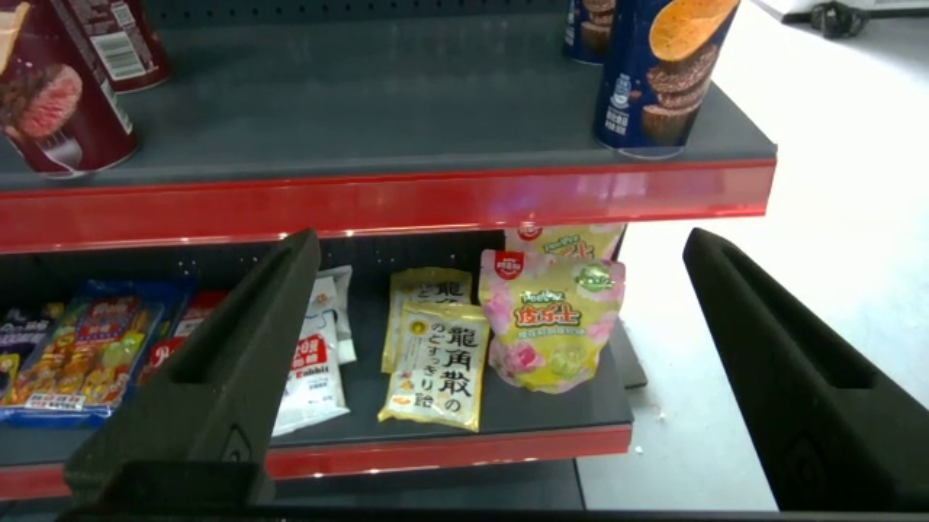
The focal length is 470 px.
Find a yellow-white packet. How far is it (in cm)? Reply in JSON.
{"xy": [437, 379], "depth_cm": 66.9}
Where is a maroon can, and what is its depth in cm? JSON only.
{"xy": [66, 123], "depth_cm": 28.7}
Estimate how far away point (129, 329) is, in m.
0.697
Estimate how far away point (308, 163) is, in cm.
31.6
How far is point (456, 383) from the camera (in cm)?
66.9
